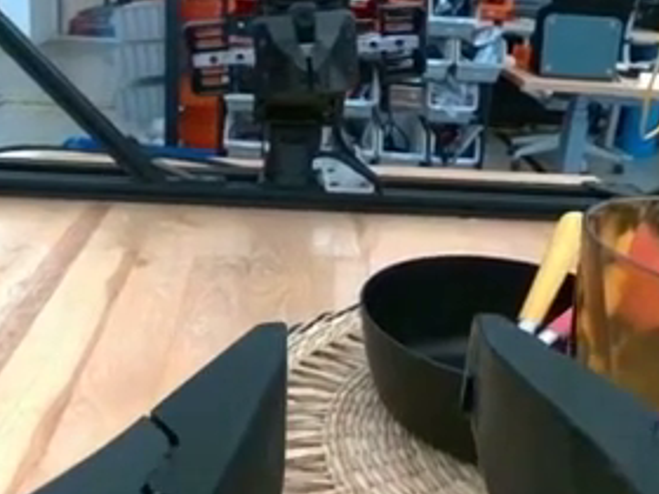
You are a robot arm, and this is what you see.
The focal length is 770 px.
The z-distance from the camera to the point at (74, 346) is 40.8cm.
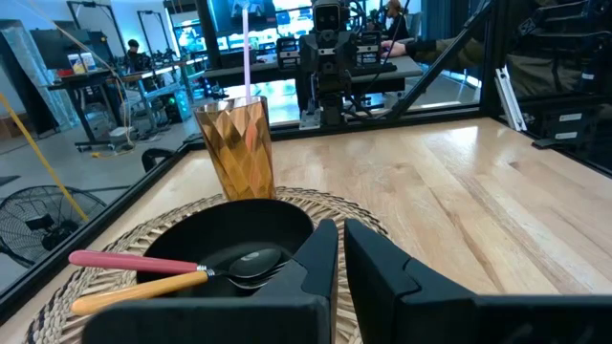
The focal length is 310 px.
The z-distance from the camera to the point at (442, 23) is 463.9cm.
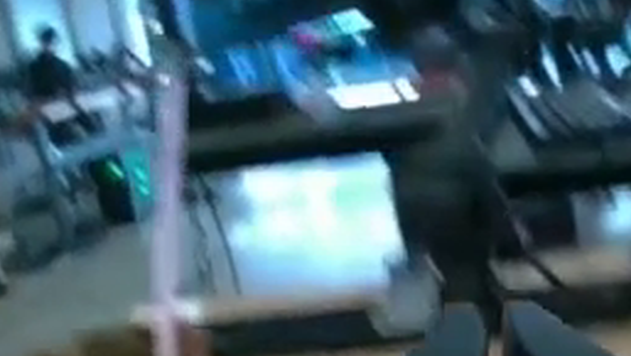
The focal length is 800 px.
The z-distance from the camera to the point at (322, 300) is 78.9cm.
